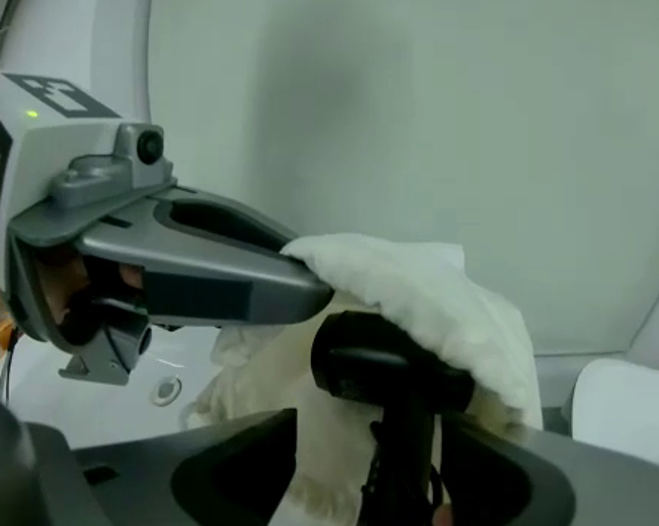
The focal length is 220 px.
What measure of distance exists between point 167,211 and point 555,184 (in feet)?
1.965

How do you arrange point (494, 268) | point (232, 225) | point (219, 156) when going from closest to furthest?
point (232, 225)
point (494, 268)
point (219, 156)

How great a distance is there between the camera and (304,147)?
45.8 cm

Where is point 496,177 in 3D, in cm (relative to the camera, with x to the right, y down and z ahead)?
(31.9, -18.3, 36.7)

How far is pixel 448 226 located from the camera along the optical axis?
43.4 cm

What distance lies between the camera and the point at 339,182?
0.466 m

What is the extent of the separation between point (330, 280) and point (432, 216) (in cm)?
41.6

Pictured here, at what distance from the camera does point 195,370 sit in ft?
1.265

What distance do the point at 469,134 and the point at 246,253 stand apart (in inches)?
18.17

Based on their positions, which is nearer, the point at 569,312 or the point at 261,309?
the point at 261,309

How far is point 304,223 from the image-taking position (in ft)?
1.721

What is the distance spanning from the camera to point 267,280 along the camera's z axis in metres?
0.087

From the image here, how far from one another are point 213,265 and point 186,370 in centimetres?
44.5

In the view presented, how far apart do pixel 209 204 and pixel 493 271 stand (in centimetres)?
54.4

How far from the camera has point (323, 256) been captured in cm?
9.6

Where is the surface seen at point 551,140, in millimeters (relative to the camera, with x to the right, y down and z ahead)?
(416, -268, 299)

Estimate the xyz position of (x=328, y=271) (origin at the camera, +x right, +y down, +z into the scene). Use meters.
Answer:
(-0.001, 0.003, 0.095)

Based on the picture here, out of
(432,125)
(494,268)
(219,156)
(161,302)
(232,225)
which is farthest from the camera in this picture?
(219,156)

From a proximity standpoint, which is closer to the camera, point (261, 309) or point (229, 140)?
point (261, 309)

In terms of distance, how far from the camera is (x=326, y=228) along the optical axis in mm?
513

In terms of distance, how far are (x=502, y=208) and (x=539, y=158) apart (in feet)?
0.434

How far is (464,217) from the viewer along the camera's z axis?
0.417 m

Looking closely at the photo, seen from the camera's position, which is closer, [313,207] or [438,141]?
[438,141]
